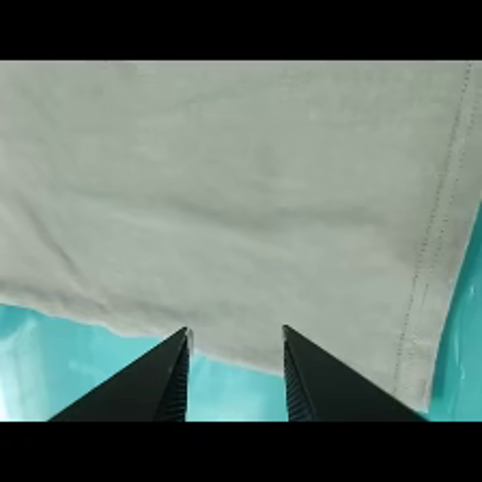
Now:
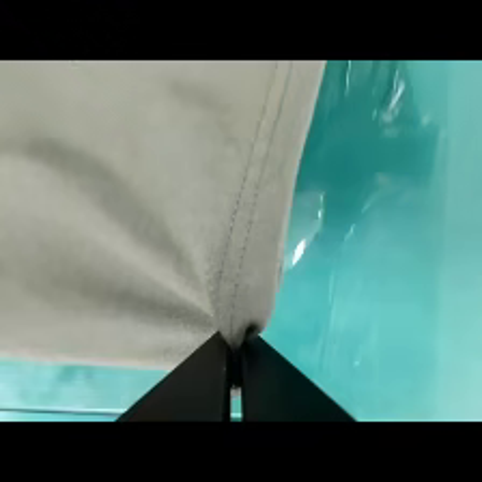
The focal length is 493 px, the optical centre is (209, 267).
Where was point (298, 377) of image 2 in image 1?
on the gripper
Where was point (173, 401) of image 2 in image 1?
on the gripper
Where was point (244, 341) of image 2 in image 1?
on the gripper
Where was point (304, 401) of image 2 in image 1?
on the gripper
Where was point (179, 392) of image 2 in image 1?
on the gripper
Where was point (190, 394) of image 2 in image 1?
on the gripper
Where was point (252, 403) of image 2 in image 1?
on the gripper
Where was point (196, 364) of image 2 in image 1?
on the gripper
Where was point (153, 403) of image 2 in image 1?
on the gripper
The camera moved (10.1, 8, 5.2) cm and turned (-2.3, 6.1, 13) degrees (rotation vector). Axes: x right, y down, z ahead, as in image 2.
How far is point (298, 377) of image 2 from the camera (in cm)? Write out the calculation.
Same point in image 1: it moves with the camera, so can't triangulate
Depth: about 12.4 cm
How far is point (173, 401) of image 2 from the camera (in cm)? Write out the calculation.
Same point in image 1: it moves with the camera, so can't triangulate
Depth: about 11.2 cm
